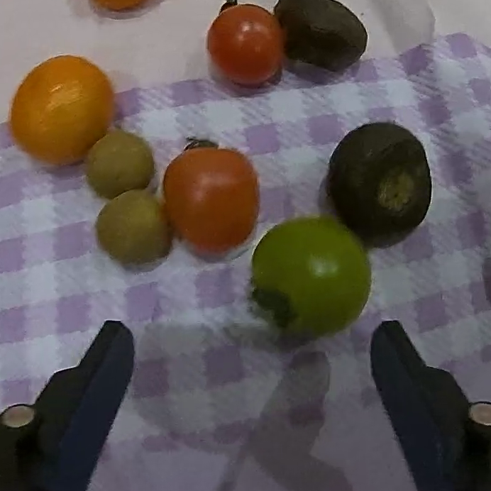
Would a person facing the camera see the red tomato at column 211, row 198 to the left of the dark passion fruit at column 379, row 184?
no

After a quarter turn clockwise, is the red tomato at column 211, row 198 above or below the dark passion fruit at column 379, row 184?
above

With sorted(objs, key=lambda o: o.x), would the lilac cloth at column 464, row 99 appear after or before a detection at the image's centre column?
after

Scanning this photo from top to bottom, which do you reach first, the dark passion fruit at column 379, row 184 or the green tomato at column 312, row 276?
the dark passion fruit

